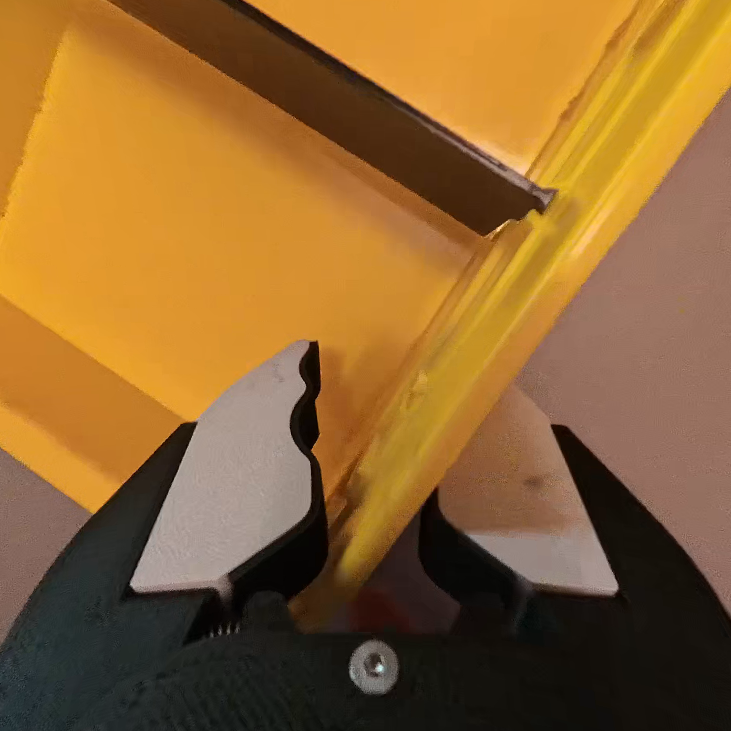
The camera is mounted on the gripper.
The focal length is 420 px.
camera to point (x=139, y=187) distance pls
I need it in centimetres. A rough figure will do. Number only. 18
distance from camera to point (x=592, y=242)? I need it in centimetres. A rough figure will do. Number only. 7
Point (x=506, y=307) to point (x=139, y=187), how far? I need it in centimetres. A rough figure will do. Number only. 17
